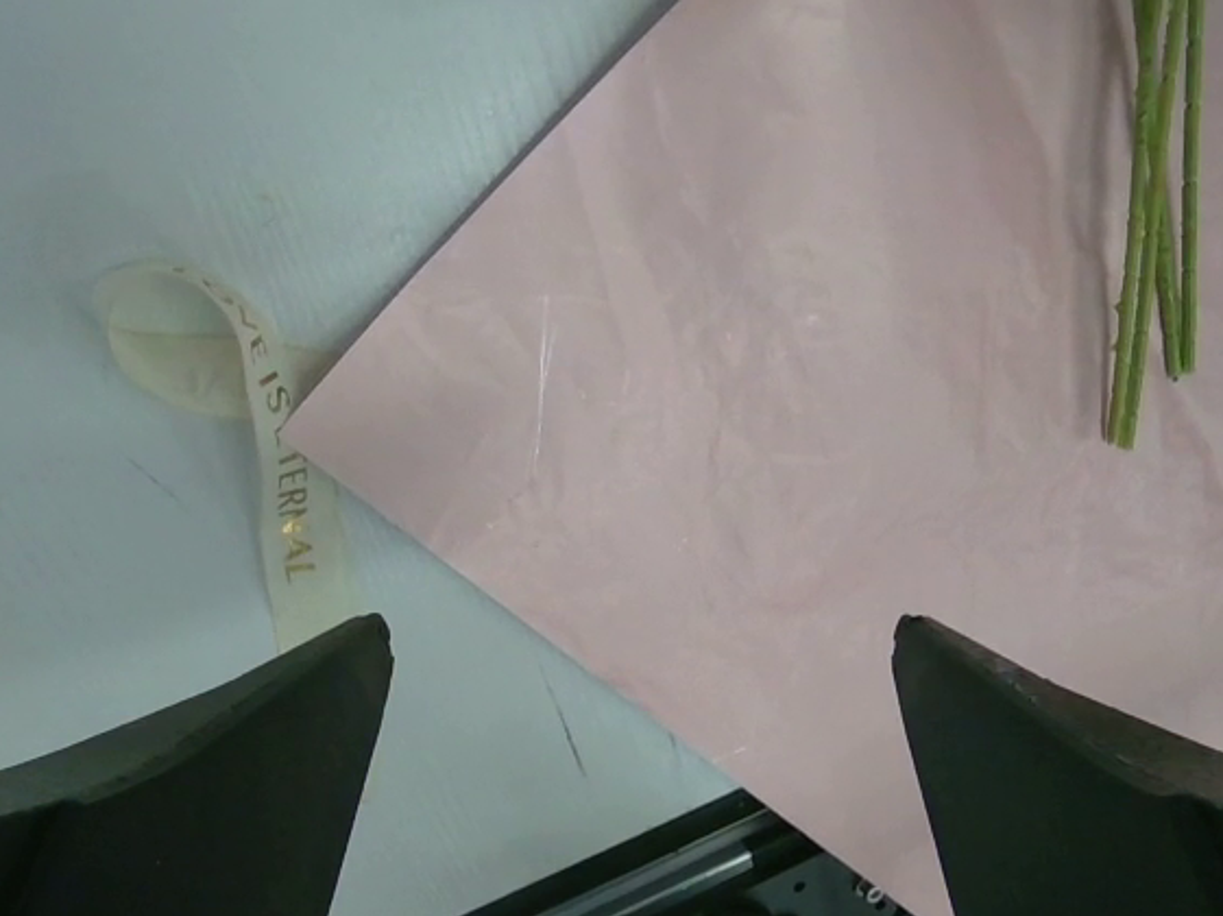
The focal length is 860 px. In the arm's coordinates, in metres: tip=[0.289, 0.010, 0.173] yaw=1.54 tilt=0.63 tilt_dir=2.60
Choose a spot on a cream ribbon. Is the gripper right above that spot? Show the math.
Cream ribbon: at (190, 339)
Spot straight below the gripper: (490, 439)
Offset right in the image: about -0.085 m
Offset up in the image: about 0.037 m
Image right, in the arm's axes = (cos(yaw), sin(yaw)) = (cos(1.54), sin(1.54)) = (0.031, 1.000)
Image up, in the arm's axes = (-sin(yaw), cos(yaw)) = (-1.000, 0.031)
Move = offset right * image right + offset up * image up = -0.085 * (0.031, 1.000) + 0.037 * (-1.000, 0.031) = (-0.040, -0.084) m
Goal = tip + move = (0.289, 0.010) + (-0.040, -0.084) = (0.249, -0.074) m
Distance to move = sqrt((-0.040)^2 + (-0.084)^2) = 0.093 m
Lined up (within 0.02 m)? 0.093 >= 0.02, so no
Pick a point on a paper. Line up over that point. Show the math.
Paper: at (737, 393)
Spot straight below the gripper: (490, 439)
Offset right in the image: about 0.090 m
Offset up in the image: about 0.010 m
Image right, in the arm's axes = (cos(yaw), sin(yaw)) = (cos(1.54), sin(1.54)) = (0.031, 1.000)
Image up, in the arm's axes = (-sin(yaw), cos(yaw)) = (-1.000, 0.031)
Move = offset right * image right + offset up * image up = 0.090 * (0.031, 1.000) + 0.010 * (-1.000, 0.031) = (-0.007, 0.090) m
Goal = tip + move = (0.289, 0.010) + (-0.007, 0.090) = (0.282, 0.100) m
Distance to move = sqrt((-0.007)^2 + 0.090^2) = 0.090 m
Already lined up (within 0.02 m)? 0.090 >= 0.02, so no
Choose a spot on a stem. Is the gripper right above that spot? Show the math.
Stem: at (1193, 175)
Spot straight below the gripper: (490, 439)
Offset right in the image: about 0.276 m
Offset up in the image: about 0.088 m
Image right, in the arm's axes = (cos(yaw), sin(yaw)) = (cos(1.54), sin(1.54)) = (0.031, 1.000)
Image up, in the arm's axes = (-sin(yaw), cos(yaw)) = (-1.000, 0.031)
Move = offset right * image right + offset up * image up = 0.276 * (0.031, 1.000) + 0.088 * (-1.000, 0.031) = (-0.079, 0.279) m
Goal = tip + move = (0.289, 0.010) + (-0.079, 0.279) = (0.210, 0.289) m
Distance to move = sqrt((-0.079)^2 + 0.279^2) = 0.290 m
Lined up (within 0.02 m)? 0.290 >= 0.02, so no
